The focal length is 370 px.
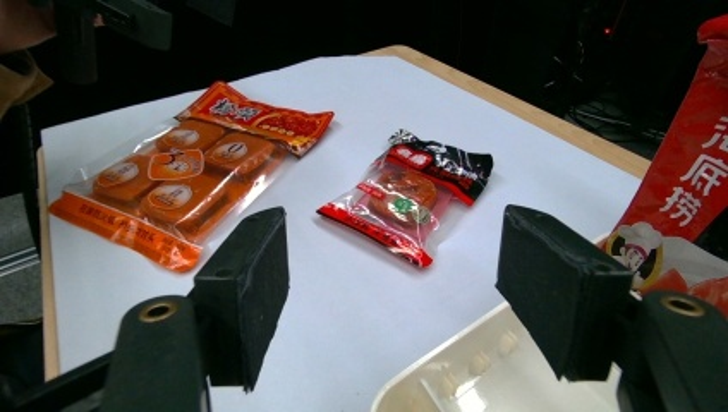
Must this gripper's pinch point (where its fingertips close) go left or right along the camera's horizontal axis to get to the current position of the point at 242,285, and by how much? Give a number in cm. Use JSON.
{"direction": "left", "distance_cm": 3.0}

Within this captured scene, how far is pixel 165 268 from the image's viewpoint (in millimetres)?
302

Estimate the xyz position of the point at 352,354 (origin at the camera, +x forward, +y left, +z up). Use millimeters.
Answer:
(248, 7, -99)

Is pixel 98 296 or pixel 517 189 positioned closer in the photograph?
pixel 98 296

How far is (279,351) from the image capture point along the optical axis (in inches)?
9.83

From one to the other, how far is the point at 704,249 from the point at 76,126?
2.007 ft

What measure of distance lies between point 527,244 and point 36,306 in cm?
138.0

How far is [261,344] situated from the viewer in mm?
77

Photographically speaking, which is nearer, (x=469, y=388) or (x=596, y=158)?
(x=469, y=388)

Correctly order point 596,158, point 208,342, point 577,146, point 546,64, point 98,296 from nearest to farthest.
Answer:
point 208,342 < point 98,296 < point 596,158 < point 577,146 < point 546,64

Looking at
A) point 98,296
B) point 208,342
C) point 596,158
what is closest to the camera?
point 208,342

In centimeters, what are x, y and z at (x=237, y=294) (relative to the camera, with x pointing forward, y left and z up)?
(6.6, 2.2, -1.6)

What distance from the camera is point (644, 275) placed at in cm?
21.6

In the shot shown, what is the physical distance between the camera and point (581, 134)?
1.517 feet

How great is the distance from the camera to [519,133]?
0.44m

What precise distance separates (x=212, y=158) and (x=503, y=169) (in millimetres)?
303

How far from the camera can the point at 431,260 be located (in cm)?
29.7

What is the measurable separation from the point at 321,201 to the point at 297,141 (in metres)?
0.10

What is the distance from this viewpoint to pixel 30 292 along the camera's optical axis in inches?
42.36

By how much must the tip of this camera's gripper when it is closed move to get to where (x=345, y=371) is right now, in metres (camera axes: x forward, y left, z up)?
(0.126, 0.020, -0.100)

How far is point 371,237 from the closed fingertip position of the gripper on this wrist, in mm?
196

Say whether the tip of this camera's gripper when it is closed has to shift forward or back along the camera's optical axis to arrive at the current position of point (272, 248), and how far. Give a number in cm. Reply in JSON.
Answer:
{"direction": "back", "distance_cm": 2.8}

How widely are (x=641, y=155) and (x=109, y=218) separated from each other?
1.82 meters

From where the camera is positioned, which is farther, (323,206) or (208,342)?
(323,206)

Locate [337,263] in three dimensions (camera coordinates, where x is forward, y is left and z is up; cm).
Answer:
(30.4, 2.1, -4.7)

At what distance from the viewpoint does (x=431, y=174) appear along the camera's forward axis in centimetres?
36.8

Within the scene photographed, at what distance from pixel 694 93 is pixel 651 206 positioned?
0.207 ft
